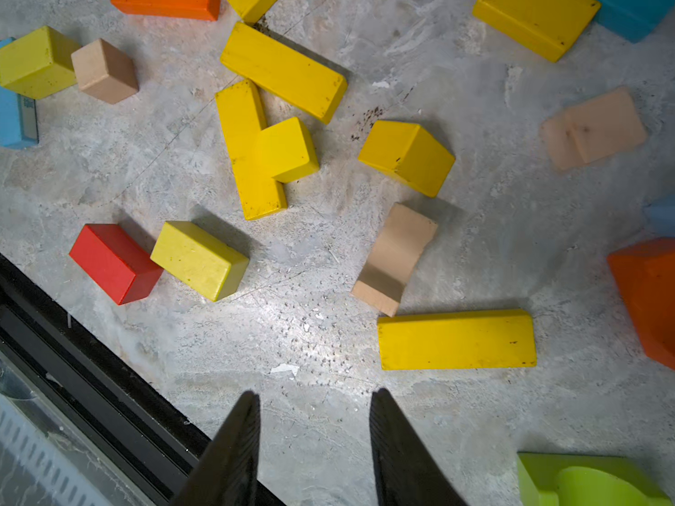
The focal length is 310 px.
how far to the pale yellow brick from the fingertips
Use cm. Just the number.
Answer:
14.1
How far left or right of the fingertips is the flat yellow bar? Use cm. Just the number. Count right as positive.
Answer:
9.4
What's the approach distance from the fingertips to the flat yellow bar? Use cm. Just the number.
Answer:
8.1
